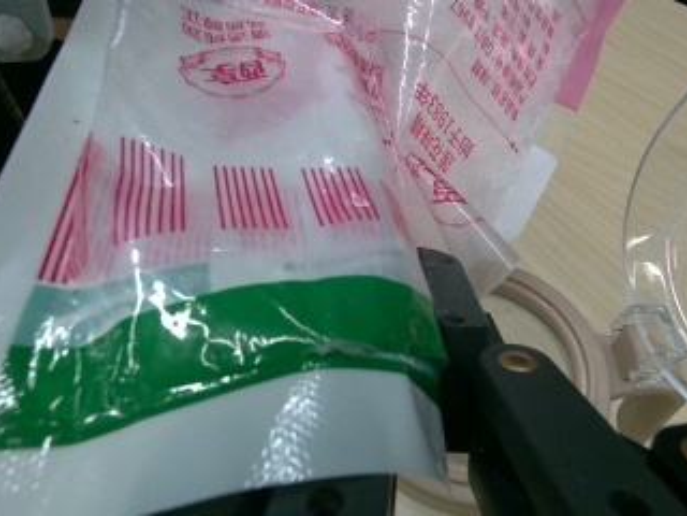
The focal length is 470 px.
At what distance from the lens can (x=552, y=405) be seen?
0.063 meters

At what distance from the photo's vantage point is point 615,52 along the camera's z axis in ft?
1.317

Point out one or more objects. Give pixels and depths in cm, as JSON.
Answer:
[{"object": "beige container", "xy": [563, 345], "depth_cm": 14.2}]

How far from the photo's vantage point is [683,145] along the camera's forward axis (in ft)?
0.376

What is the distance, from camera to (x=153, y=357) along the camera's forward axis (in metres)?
0.062

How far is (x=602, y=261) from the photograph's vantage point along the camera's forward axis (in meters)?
0.264

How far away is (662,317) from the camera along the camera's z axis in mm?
124

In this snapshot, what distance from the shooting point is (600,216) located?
28.6 cm

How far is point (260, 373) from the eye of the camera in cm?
6.3

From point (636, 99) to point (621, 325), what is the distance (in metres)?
0.306

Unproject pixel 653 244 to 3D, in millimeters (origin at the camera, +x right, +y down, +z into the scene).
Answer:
(88, -4, 127)

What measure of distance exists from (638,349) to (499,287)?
0.151 ft

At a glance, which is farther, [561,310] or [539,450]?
[561,310]

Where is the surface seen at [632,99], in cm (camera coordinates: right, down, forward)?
(23.0, -12.6, 35.5)

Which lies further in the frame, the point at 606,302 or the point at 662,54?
the point at 662,54

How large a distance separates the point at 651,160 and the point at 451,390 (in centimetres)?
9.1

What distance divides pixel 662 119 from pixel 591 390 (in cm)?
30.5

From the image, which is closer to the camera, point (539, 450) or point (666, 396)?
point (539, 450)
